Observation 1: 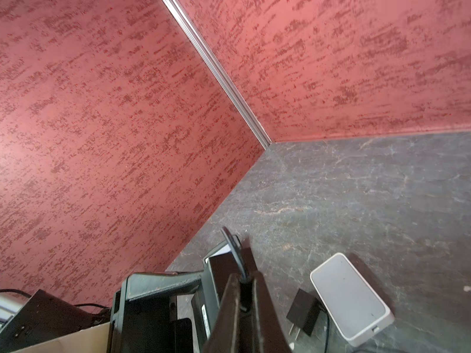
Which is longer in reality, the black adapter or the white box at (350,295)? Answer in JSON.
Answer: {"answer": "white box"}
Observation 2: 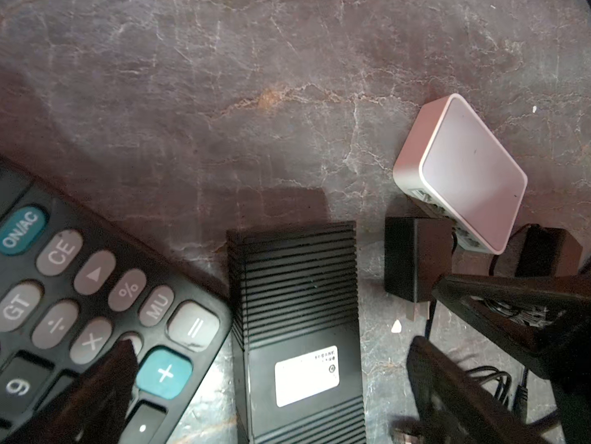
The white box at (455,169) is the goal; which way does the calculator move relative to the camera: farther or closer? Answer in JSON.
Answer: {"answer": "farther"}
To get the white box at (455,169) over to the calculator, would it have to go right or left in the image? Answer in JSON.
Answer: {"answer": "left"}
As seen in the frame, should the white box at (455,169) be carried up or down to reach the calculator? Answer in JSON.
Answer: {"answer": "down"}
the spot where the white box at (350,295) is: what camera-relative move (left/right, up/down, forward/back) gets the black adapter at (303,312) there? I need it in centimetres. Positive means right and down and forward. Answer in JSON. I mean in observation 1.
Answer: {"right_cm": 6.3, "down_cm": -3.7, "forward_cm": -2.0}
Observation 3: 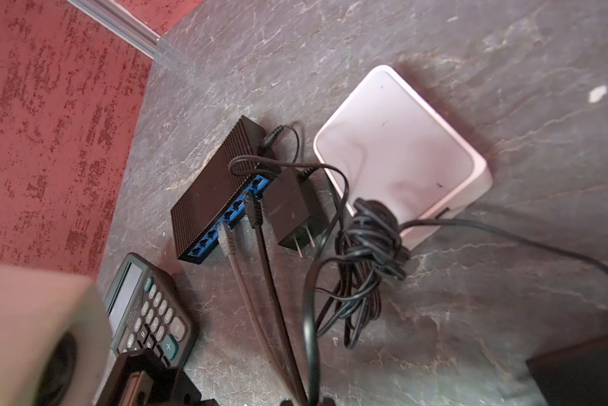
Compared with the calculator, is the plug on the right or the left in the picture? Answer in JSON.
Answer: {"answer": "right"}
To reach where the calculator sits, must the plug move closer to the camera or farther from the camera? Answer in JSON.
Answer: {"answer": "farther"}
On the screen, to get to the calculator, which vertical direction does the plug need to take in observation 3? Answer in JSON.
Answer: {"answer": "down"}
